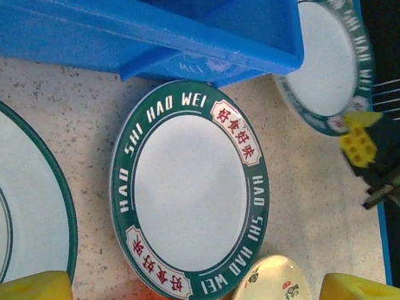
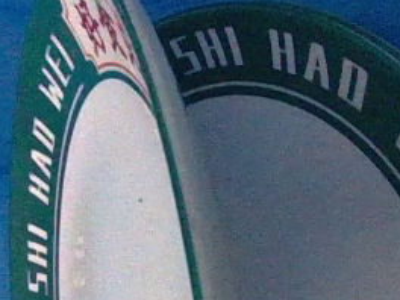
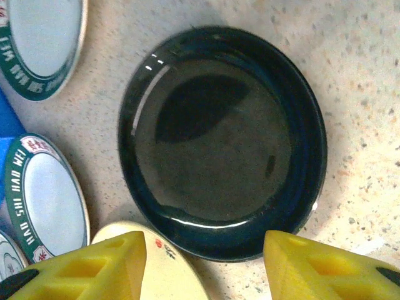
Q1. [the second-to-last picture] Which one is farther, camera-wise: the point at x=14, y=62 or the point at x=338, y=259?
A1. point at x=14, y=62

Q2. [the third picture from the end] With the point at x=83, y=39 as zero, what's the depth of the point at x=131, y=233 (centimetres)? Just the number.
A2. 5.1

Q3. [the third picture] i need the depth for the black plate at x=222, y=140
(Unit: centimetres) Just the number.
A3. 16.1

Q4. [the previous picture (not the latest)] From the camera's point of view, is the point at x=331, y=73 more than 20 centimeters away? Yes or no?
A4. no

